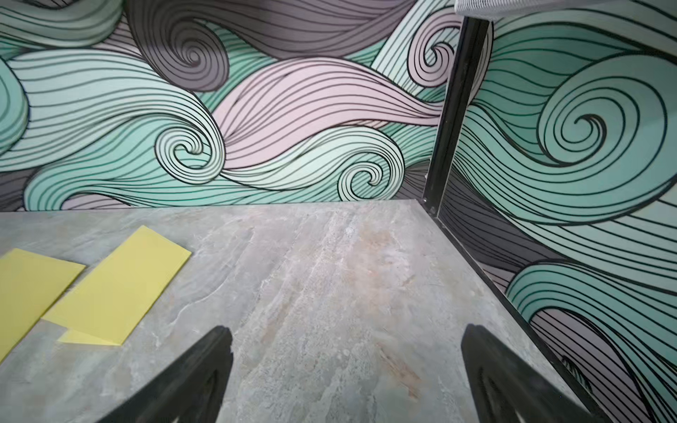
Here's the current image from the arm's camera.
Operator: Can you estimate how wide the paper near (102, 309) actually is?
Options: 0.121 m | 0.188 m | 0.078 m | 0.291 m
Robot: 0.078 m
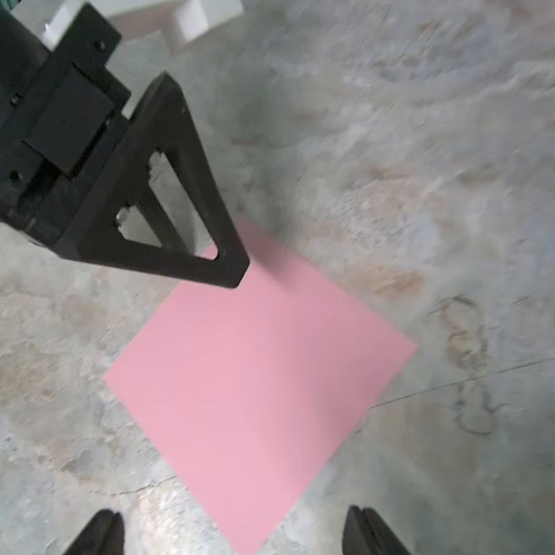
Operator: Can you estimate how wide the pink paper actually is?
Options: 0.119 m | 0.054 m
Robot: 0.119 m
